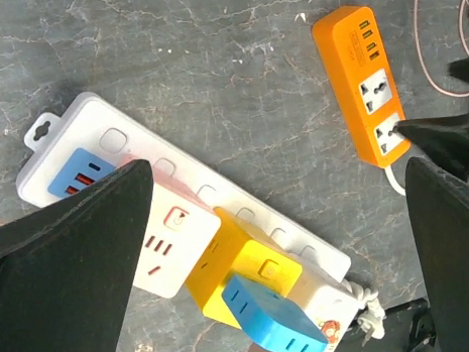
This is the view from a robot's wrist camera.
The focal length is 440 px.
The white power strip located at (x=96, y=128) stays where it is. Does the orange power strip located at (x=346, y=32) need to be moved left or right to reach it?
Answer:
left
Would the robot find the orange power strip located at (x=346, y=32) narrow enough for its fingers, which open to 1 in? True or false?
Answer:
false
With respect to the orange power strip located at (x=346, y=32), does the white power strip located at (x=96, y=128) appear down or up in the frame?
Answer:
down
